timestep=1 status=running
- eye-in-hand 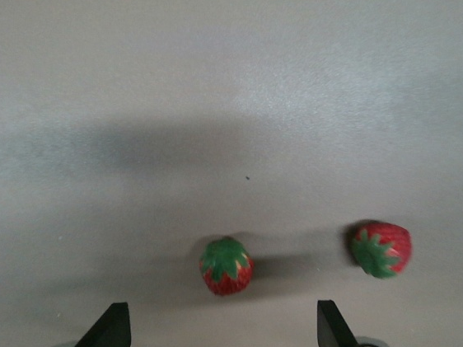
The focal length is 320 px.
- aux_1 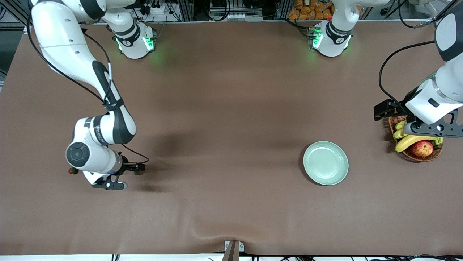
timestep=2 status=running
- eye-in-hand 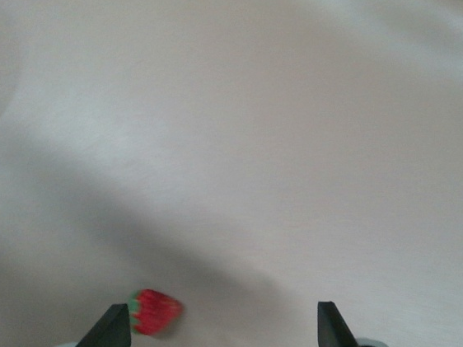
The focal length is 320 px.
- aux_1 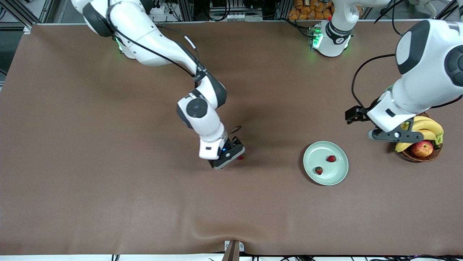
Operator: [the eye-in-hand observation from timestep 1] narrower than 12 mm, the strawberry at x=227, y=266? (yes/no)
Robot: No
